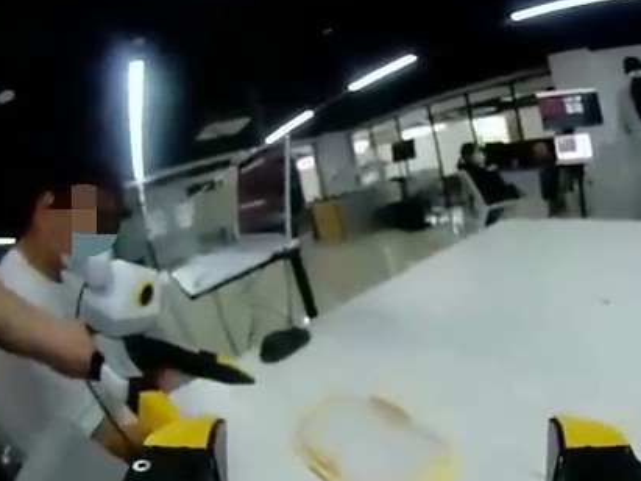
Is it the case that the surface at (492, 261) is closer to the camera than the surface at (180, 47)? Yes.
The surface at (156, 447) is how far from the camera in metres? 0.08
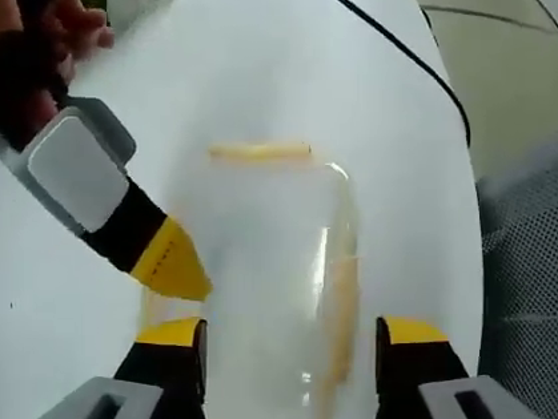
Is it the case that the surface at (418, 389) is closer to the camera than the surface at (380, 84)? Yes.
The surface at (149, 391) is how far from the camera in metres? 0.05
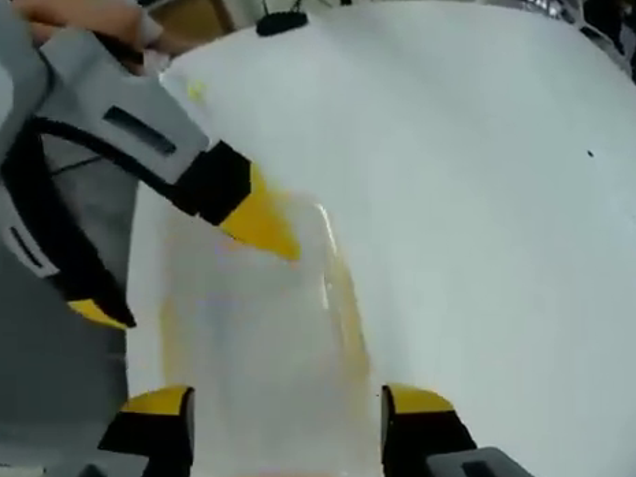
Is it the case that the surface at (134, 257) is closer to the camera than the surface at (441, 342)? No.
The surface at (267, 421) is how far from the camera in metres? 0.19
